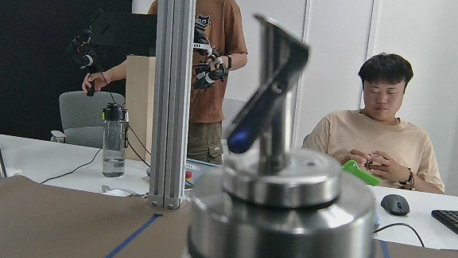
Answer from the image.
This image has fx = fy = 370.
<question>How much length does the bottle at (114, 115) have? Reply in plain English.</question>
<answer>0.237 meters or so.</answer>
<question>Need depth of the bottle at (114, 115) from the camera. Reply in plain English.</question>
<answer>Maybe 1.174 meters.</answer>
